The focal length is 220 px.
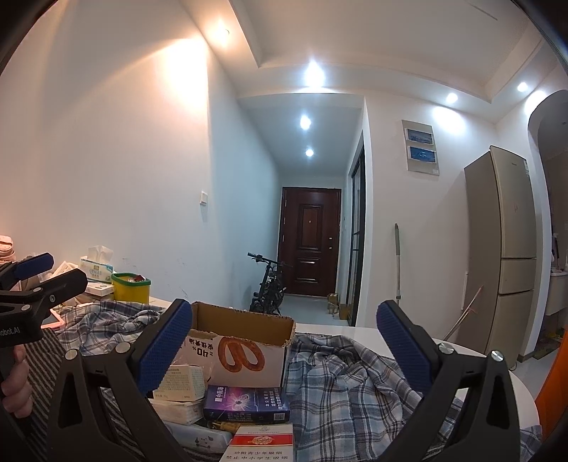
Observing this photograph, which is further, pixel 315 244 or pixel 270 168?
pixel 315 244

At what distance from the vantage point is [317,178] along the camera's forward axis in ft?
14.502

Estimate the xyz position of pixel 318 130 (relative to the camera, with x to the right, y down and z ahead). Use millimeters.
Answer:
(466, -1387, 2589)

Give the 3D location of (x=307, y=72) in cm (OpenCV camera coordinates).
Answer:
(22.2, -146.1, 152.4)

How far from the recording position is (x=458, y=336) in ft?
4.259

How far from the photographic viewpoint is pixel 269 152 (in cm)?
334.6

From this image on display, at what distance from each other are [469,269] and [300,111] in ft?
7.678

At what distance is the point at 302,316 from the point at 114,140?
300.5cm

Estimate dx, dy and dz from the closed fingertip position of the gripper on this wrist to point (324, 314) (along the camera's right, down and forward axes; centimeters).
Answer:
(63.3, 113.6, 301.2)

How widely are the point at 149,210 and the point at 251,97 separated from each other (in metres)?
1.592

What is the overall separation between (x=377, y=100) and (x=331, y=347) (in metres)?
2.079

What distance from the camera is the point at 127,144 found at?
29.98 inches

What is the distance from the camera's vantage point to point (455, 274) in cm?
140.4

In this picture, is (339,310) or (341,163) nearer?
(339,310)

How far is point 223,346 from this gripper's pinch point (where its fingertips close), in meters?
0.191

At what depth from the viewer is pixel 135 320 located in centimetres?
39.3

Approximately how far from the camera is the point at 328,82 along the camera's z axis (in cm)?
163.5

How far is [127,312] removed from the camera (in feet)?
1.404

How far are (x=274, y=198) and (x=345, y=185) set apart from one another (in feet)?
4.357

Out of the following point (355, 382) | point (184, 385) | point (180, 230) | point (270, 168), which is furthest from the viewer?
point (270, 168)

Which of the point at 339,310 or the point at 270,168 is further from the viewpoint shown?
the point at 270,168

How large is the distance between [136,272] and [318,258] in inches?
146.77

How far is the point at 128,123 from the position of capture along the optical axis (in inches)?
28.77

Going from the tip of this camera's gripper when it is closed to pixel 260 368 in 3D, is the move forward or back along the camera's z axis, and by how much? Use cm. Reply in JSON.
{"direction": "forward", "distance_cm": 12.0}

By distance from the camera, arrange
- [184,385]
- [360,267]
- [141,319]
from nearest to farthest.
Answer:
[184,385] < [141,319] < [360,267]

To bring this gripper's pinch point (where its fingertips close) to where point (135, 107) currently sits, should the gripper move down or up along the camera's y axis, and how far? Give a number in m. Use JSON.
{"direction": "up", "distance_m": 0.670}

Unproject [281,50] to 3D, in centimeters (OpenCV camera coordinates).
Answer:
(-1.4, -162.4, 138.6)
